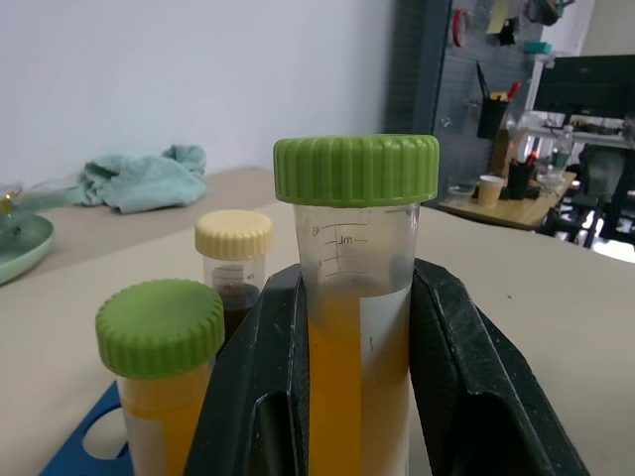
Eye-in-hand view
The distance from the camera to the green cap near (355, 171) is 0.068 meters.
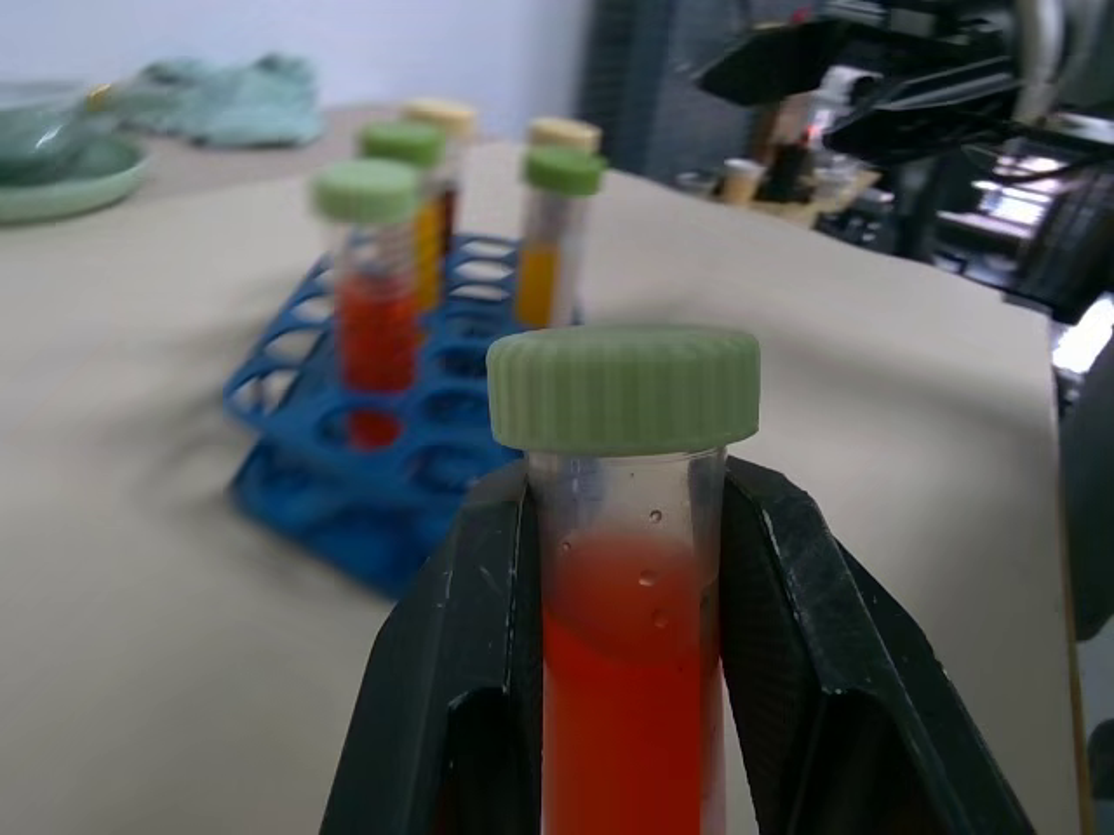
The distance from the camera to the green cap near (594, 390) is 0.072 meters.
